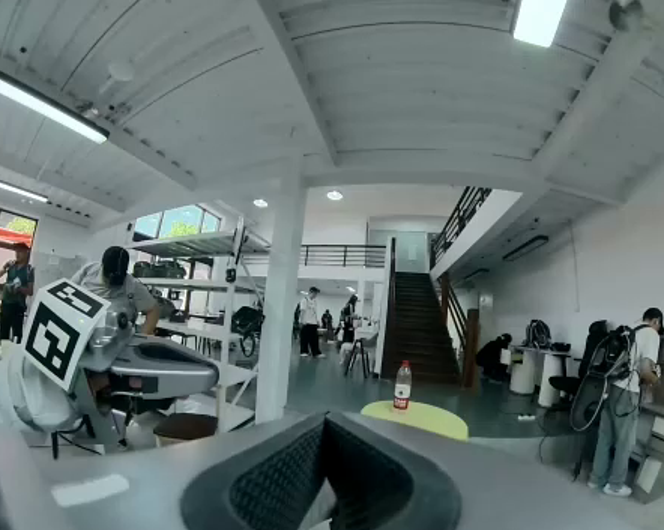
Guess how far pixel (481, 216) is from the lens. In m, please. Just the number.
3.10

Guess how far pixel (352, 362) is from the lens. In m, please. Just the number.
3.70

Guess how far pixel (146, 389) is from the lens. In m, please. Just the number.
0.16

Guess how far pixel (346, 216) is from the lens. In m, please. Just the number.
7.63

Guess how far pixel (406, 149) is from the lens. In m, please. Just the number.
2.08

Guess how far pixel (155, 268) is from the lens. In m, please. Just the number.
2.20

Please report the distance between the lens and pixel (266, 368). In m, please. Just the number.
1.87

